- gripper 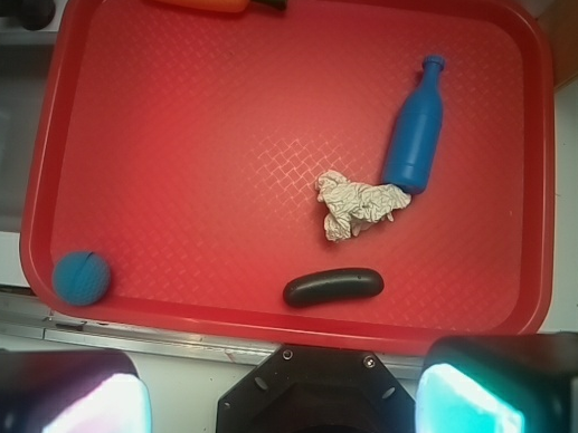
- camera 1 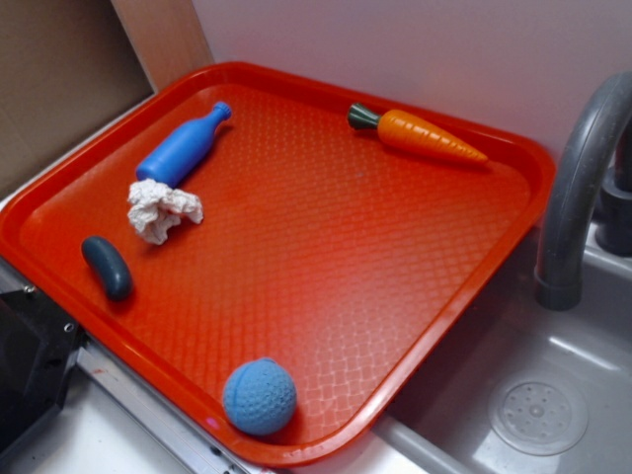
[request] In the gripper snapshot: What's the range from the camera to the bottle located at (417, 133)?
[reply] 273 mm.
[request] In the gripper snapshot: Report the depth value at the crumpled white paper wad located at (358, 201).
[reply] Roughly 260 mm.
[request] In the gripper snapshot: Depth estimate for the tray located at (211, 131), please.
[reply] About 299 mm.
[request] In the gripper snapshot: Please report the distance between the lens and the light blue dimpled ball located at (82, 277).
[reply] The camera is 251 mm from the light blue dimpled ball located at (82, 277).
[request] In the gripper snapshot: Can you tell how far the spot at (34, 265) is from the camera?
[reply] It's roughly 267 mm from the lens.
